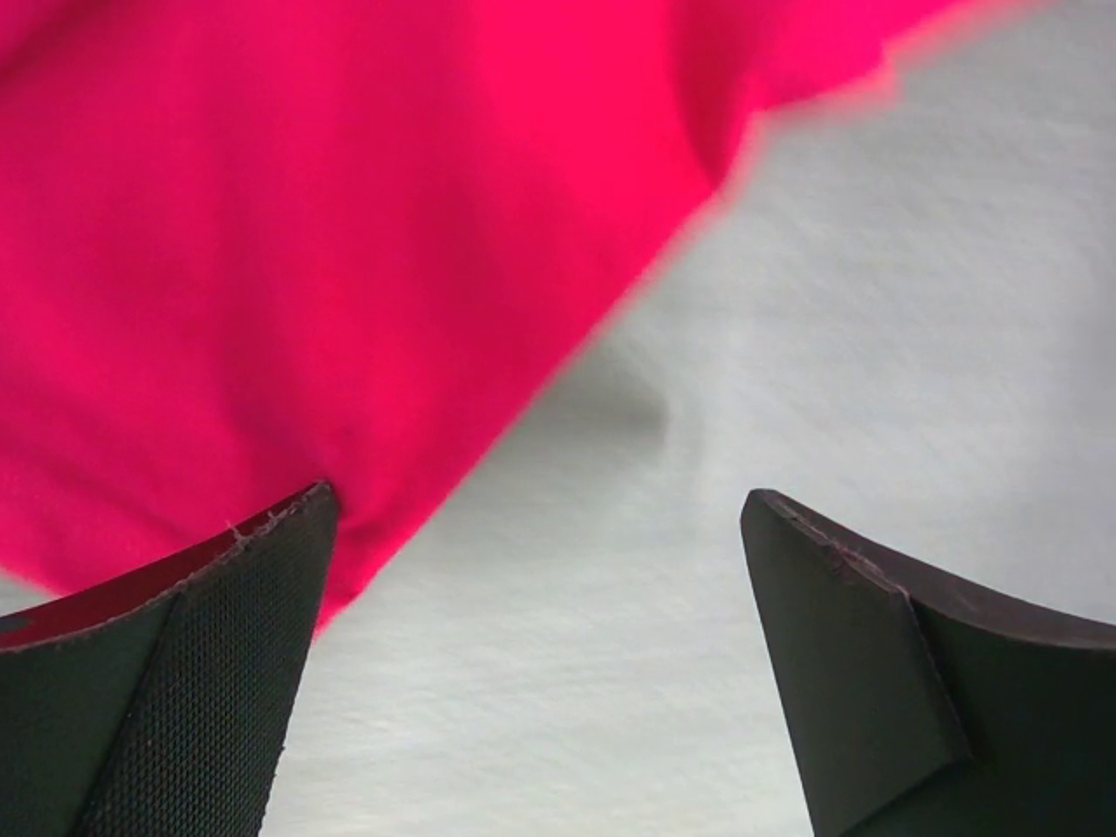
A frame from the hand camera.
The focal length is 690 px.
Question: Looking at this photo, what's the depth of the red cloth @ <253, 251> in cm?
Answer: About 13.0 centimeters from the camera.

